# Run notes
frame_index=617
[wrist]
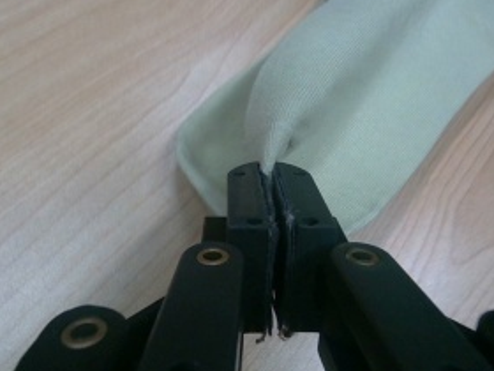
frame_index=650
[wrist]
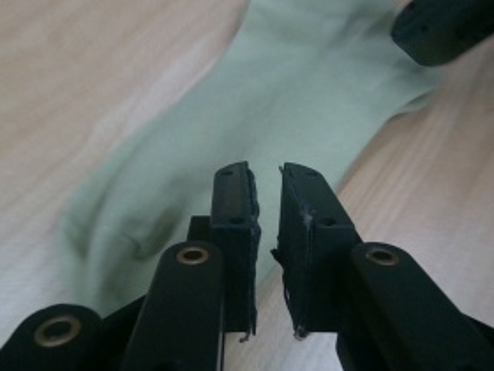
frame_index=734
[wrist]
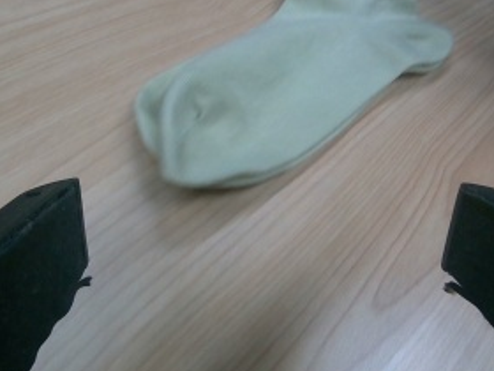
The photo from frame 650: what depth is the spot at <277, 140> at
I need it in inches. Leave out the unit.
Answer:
6.4
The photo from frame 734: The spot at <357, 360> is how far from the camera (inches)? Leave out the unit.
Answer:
5.2
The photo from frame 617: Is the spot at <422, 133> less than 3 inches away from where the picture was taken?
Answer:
no
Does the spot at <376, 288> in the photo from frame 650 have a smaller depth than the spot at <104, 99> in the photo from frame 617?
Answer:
yes
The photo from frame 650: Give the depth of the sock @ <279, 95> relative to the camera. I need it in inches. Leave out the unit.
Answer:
6.7
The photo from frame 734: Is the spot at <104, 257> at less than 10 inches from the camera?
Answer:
yes
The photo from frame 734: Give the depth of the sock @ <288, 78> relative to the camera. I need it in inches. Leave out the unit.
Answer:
7.6
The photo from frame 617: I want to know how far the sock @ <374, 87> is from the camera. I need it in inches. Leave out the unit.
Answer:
6.1
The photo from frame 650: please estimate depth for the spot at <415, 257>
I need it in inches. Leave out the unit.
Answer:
6.1
